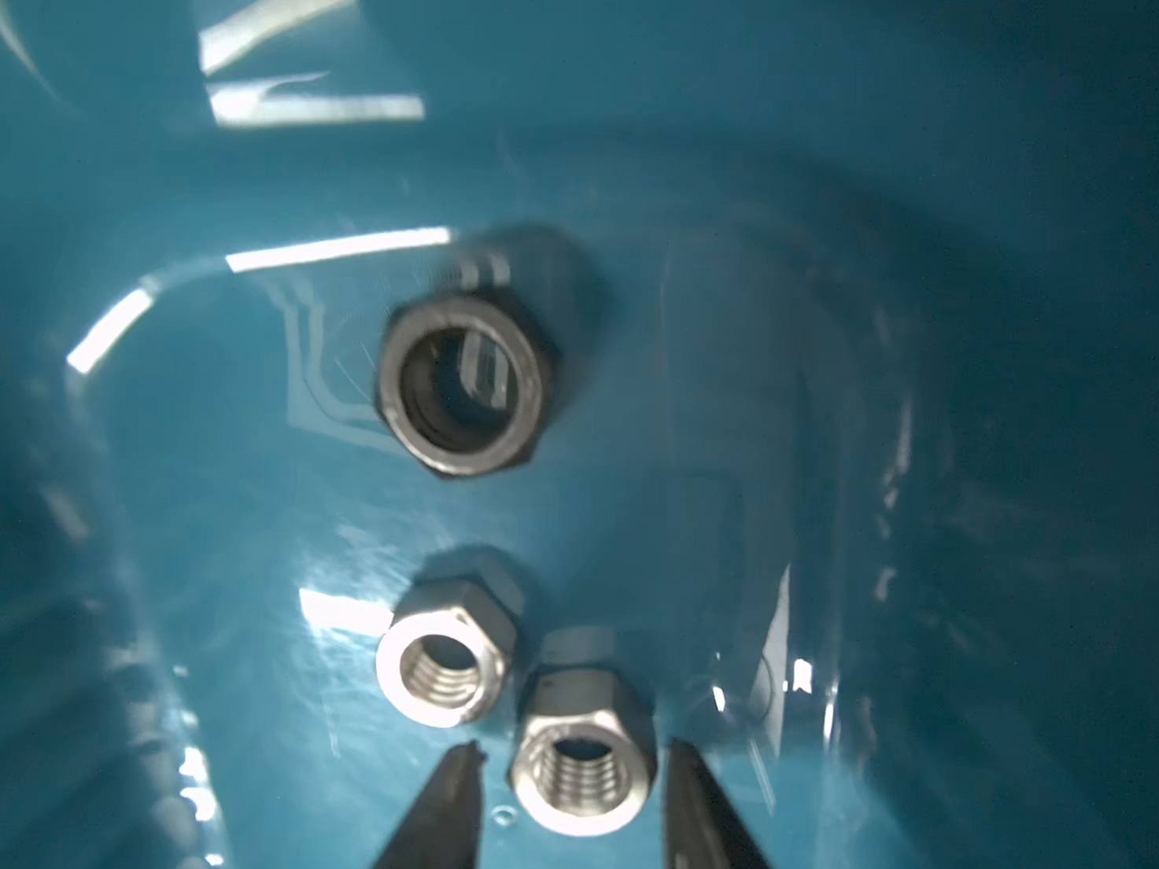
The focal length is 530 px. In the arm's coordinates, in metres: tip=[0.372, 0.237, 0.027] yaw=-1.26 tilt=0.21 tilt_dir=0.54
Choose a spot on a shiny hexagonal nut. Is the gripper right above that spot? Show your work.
Shiny hexagonal nut: at (576, 711)
Going straight down, the gripper lands at: (582, 773)
Error right in the picture ≈ -0.002 m
Error up in the picture ≈ 0.014 m
Picture right, in the arm's axes = (cos(yaw), sin(yaw)) = (cos(-1.26), sin(-1.26)) = (0.306, -0.952)
Picture up, in the arm's axes = (-sin(yaw), cos(yaw)) = (0.952, 0.306)
Move = error right × picture right + error up × picture up = -0.002 × (0.306, -0.952) + 0.014 × (0.952, 0.306) = (0.013, 0.006) m
Target = tip + move = (0.372, 0.237) + (0.013, 0.006) = (0.385, 0.243) m
Length of the move = √(0.013² + 0.006²) = 0.014 m
Lined up (within 0.02 m)? 0.014 < 0.02, so yes
